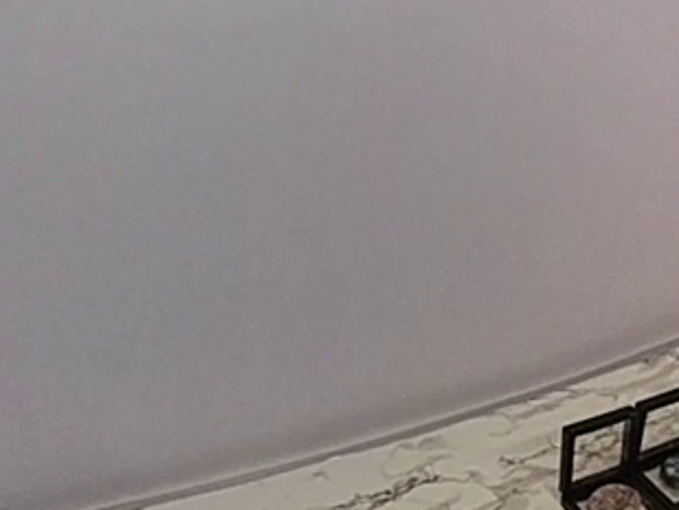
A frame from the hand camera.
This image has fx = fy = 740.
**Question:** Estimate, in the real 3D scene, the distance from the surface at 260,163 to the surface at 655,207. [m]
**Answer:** 0.437 m.

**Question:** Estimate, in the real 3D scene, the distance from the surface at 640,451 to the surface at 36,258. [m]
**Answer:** 0.535 m.

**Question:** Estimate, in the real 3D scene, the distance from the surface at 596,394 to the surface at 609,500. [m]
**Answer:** 0.181 m.

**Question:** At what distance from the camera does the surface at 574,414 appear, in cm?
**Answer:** 70.8 cm.

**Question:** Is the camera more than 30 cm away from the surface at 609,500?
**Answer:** Yes.

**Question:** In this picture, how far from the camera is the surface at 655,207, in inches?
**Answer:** 29.7 in.

